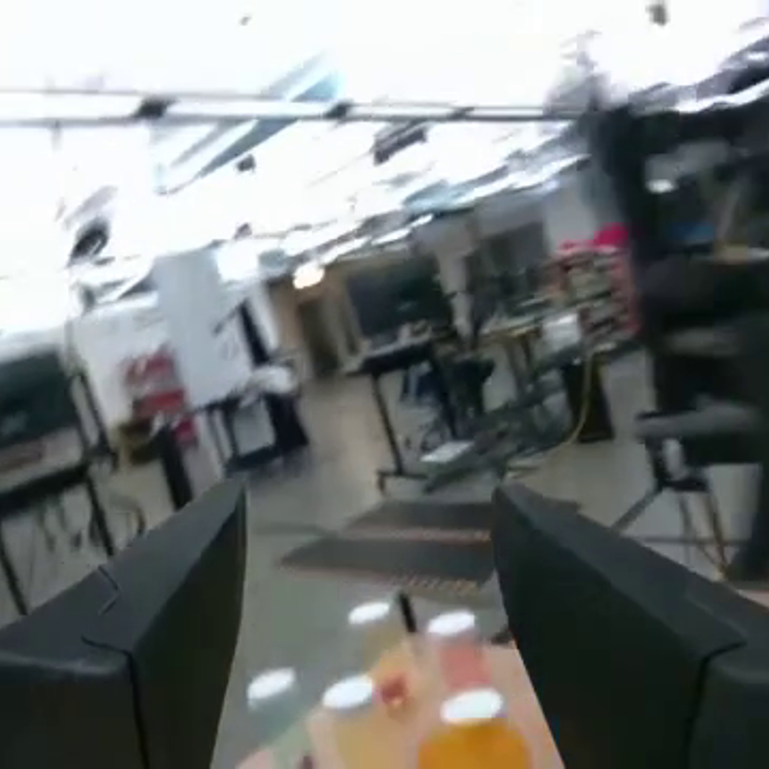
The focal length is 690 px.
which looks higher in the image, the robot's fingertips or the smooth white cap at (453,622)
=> the robot's fingertips
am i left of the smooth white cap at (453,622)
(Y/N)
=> Y
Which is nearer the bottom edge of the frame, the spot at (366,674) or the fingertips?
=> the spot at (366,674)
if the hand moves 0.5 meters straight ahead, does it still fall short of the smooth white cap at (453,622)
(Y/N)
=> N
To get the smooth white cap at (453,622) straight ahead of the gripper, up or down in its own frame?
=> down
